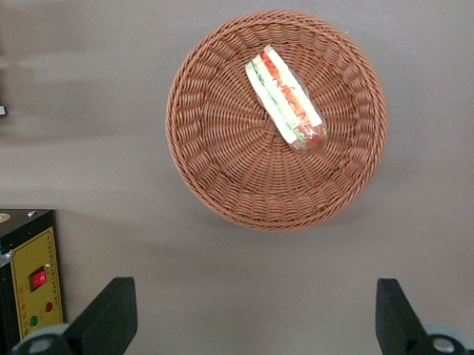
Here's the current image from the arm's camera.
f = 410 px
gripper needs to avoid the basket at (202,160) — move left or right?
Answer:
right
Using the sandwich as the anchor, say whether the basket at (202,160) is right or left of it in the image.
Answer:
left
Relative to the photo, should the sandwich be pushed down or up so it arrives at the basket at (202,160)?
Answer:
down
